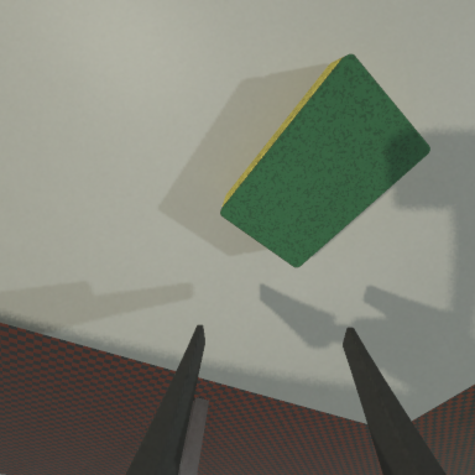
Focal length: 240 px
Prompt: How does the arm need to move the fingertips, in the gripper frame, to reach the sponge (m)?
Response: Looks like 0.023 metres right, 0.084 metres up and 0.032 metres forward.

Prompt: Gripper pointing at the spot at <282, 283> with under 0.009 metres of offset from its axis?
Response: No.

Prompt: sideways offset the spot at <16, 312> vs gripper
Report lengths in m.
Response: I'd say 0.220 metres left.

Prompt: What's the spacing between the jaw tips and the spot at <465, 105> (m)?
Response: approx 0.160 metres

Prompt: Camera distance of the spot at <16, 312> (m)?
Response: It's roughly 0.211 metres from the lens.

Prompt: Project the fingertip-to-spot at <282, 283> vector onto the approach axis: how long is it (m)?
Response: Roughly 0.061 metres.

